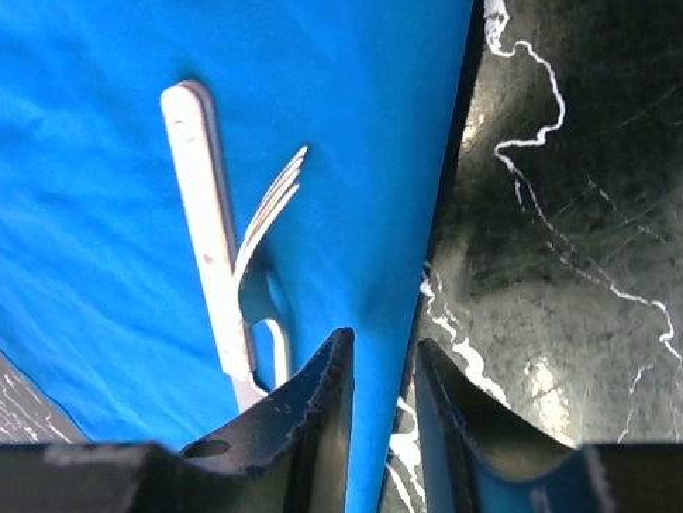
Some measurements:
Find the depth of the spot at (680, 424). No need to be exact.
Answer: 14 cm
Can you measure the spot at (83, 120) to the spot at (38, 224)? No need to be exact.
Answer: 7 cm
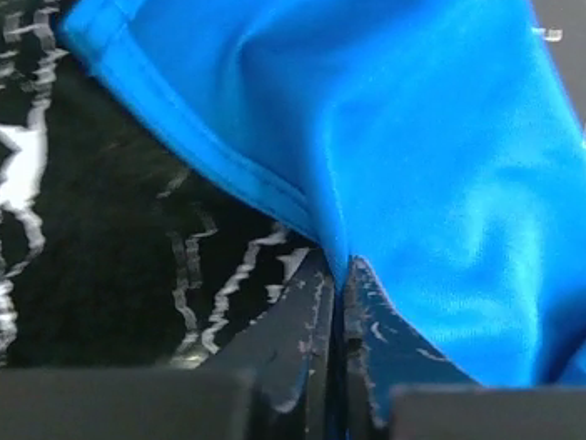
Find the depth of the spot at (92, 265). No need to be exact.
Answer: 13 cm
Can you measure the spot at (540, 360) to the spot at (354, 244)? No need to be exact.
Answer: 8 cm
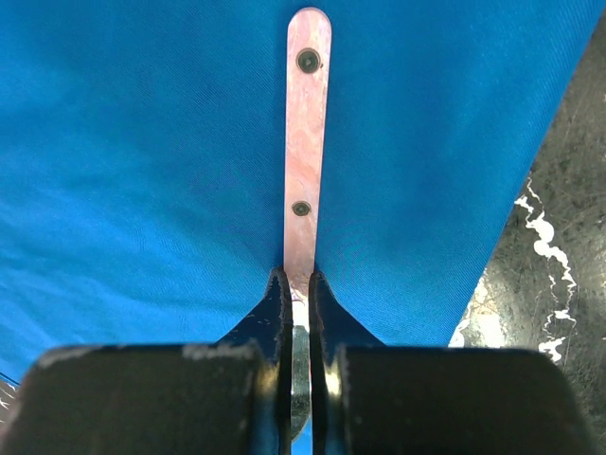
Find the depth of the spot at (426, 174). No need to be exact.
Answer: 12 cm
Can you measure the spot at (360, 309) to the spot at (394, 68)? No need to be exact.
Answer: 10 cm
